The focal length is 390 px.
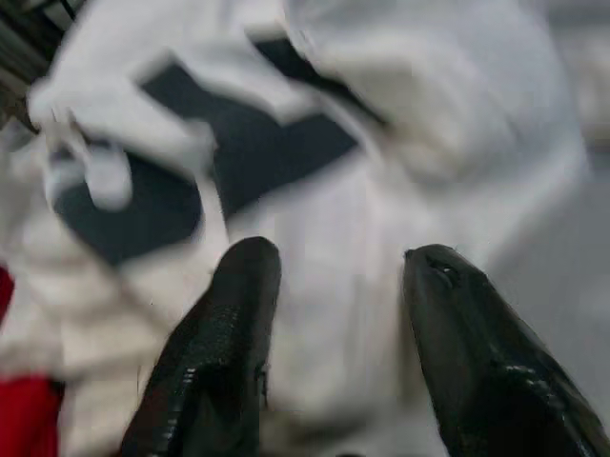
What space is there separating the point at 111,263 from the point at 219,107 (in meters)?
0.066

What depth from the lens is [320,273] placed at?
0.108 meters

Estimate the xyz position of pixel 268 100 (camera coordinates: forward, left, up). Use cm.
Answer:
(14.2, 1.4, 4.7)

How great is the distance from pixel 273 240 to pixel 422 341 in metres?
0.052

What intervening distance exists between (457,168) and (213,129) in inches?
3.21

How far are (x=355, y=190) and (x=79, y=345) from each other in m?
0.128

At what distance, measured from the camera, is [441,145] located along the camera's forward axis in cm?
10.9

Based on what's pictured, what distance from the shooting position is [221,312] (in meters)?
0.070

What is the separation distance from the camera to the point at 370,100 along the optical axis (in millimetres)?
129

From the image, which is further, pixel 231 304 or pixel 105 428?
pixel 105 428

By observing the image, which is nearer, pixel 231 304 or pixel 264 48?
pixel 231 304

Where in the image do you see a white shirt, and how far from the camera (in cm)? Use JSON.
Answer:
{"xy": [381, 189], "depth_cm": 11.9}

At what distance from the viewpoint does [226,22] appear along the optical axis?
0.179 metres

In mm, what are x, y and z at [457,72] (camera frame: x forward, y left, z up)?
(105, -41, 43)

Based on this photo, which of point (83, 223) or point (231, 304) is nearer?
point (231, 304)

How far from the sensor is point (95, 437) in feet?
0.489

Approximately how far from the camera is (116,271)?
125mm

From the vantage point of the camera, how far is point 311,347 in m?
0.094
